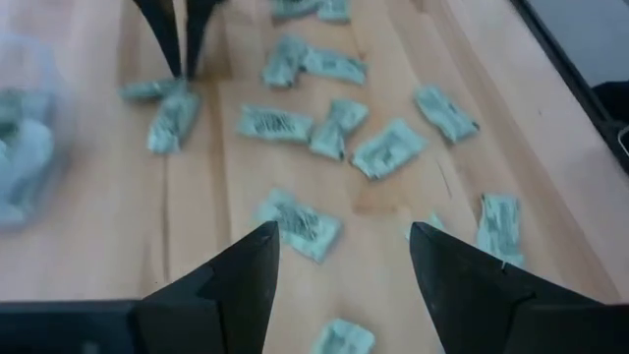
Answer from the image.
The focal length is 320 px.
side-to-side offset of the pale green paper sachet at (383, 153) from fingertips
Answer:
0.042m to the right.
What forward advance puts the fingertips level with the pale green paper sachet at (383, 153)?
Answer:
0.148m.
